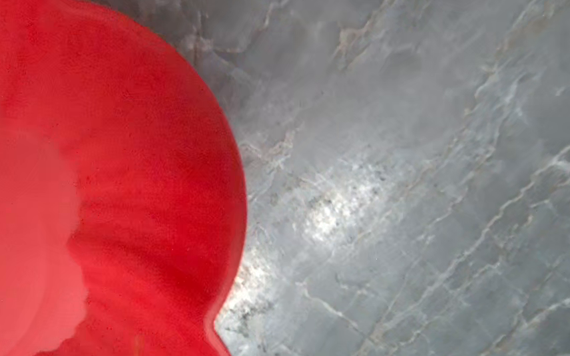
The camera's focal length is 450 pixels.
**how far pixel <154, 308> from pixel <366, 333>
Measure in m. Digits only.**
0.090

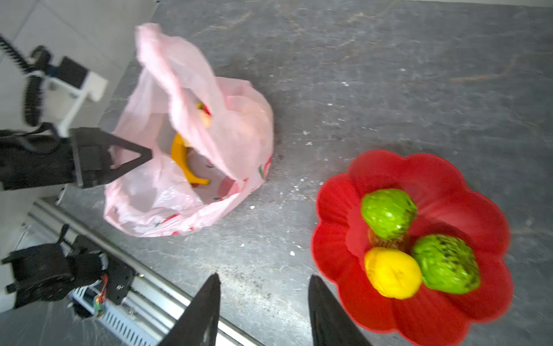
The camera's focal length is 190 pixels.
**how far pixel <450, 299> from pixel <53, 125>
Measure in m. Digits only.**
0.557

